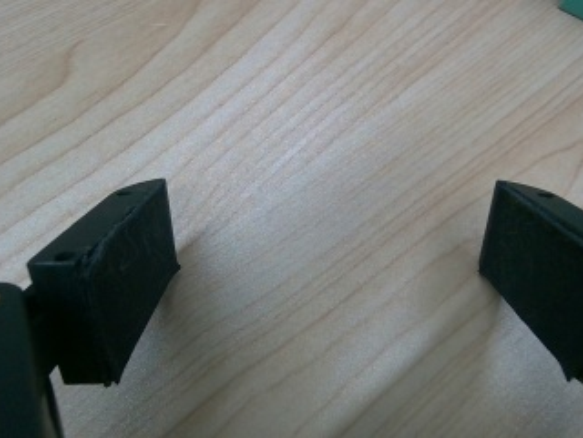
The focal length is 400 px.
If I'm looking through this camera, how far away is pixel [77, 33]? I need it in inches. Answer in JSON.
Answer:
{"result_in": 5.3}
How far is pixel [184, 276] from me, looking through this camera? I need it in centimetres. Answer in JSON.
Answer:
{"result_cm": 10.0}
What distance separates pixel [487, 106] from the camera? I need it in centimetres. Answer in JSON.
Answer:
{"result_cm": 12.0}
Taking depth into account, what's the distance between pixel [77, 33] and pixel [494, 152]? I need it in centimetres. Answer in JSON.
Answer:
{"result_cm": 13.9}
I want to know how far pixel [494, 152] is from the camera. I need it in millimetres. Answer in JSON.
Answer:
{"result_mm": 113}
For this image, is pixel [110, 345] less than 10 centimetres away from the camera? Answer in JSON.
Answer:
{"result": true}
